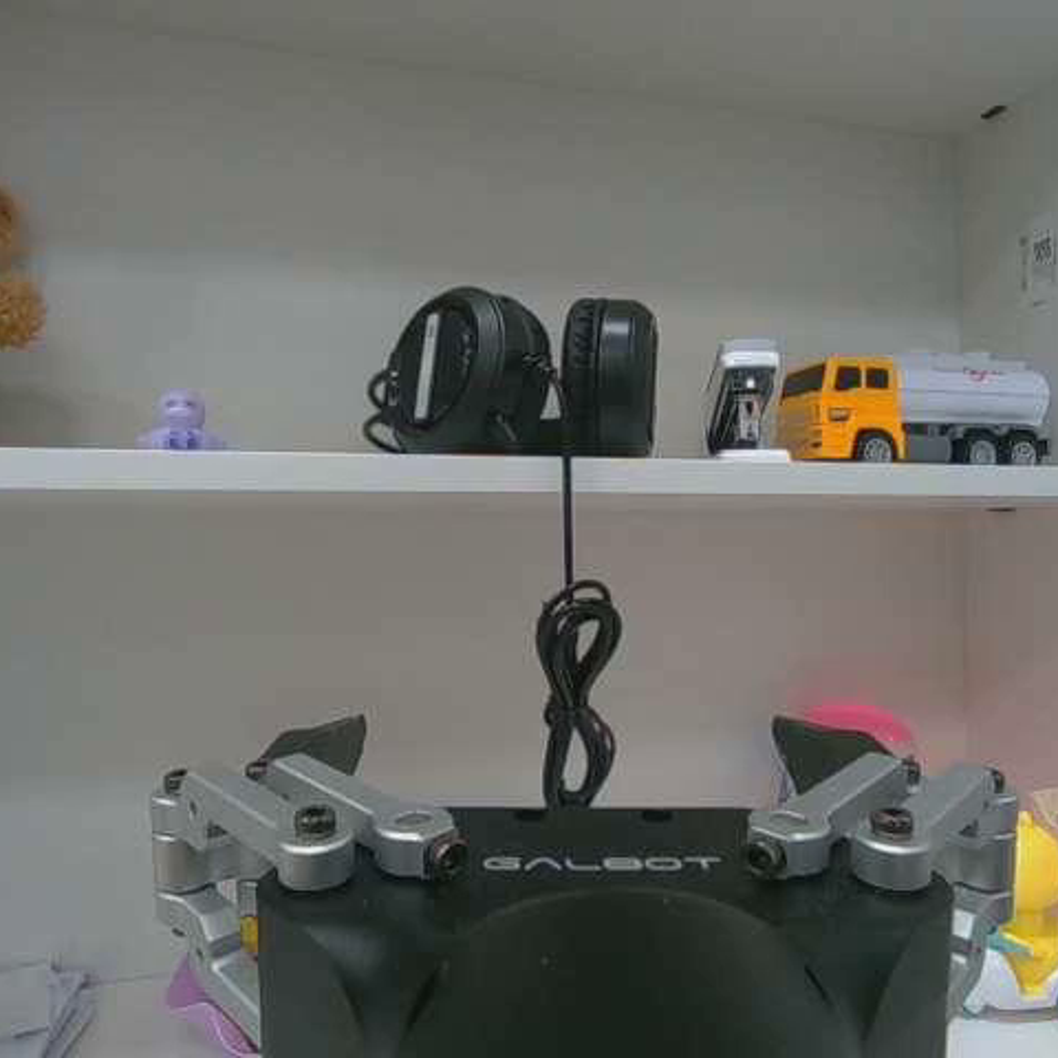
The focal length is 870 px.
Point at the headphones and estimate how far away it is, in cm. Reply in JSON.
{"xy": [463, 380], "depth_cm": 44.7}
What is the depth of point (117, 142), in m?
0.599
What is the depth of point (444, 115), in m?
0.660
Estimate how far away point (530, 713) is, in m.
0.676
